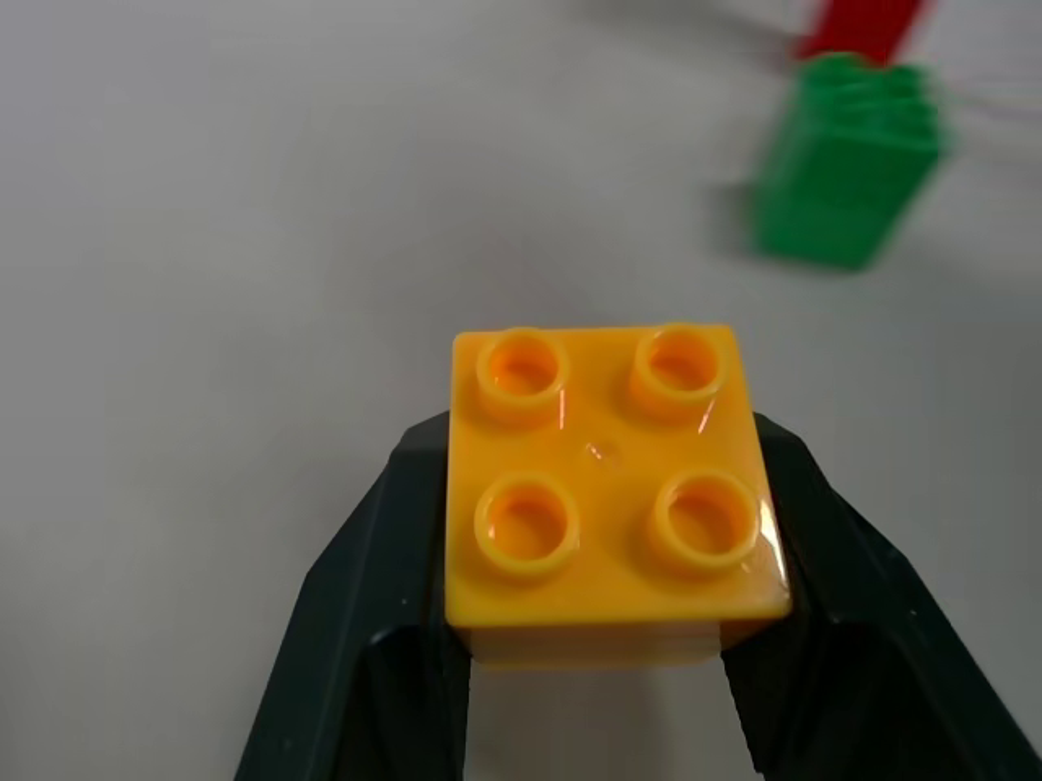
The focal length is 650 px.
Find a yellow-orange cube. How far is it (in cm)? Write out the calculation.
Pixel: (612, 529)
Opposite edges: (447, 500), (768, 490)
Span in the image = √((768 - 447)² + (500 - 490)²) = 321 px
Actual span ≈ 3.4 cm
Distance = focal length × actual span / span in the image = 650 × 3.4 / 321 = 6.9 cm
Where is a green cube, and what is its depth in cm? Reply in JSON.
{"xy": [863, 139], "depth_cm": 14.8}
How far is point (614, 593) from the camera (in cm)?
6.4
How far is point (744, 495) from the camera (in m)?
0.06
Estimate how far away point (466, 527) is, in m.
0.07
